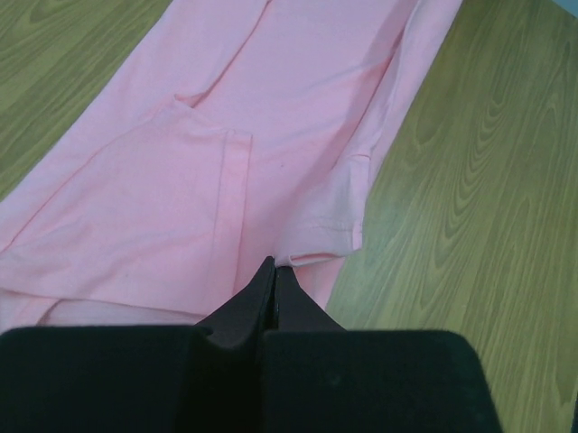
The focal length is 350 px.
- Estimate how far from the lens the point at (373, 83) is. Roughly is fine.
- 40 centimeters
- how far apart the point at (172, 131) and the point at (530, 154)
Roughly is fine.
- 42 centimeters
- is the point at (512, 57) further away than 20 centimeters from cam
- Yep
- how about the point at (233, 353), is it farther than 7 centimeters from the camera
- Nope
